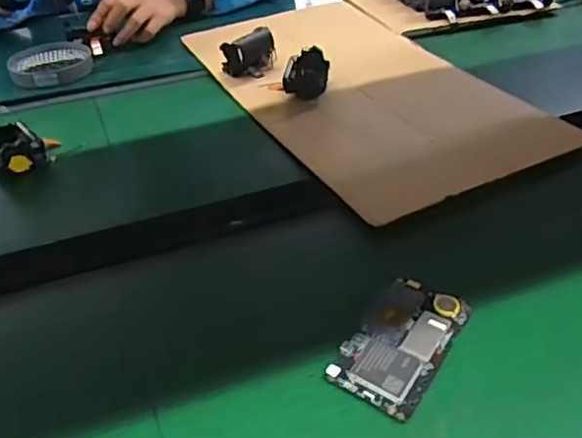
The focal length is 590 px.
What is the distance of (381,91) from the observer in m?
0.76

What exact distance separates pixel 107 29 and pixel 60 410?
549 mm

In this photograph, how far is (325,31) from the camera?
0.90 metres

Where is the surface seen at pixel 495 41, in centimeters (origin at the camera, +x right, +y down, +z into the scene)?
(33.5, -29.0, 97.1)

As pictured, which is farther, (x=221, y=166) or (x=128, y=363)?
(x=221, y=166)

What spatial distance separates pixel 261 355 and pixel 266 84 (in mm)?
348

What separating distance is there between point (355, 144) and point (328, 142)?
30 millimetres

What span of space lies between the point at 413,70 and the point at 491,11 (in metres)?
0.23

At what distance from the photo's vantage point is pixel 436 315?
47.0cm

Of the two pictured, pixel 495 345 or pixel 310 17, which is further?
pixel 310 17

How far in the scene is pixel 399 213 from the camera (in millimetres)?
566

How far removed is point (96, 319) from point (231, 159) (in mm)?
407

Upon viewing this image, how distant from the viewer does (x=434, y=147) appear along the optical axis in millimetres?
655

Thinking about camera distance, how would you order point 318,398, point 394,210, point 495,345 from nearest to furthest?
point 318,398 → point 495,345 → point 394,210

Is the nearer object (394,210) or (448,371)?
(448,371)

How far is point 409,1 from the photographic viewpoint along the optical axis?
99.0cm

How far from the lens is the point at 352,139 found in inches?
26.80

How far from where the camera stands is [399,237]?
2.196 feet

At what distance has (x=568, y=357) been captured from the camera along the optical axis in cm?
45.4

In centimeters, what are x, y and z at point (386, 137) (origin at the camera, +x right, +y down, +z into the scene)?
(10.9, -9.4, 67.6)

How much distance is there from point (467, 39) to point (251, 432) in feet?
2.62

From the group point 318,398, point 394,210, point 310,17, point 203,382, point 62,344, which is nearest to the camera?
point 318,398

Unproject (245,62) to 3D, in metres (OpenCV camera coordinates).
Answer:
(-0.061, -0.209, 0.781)
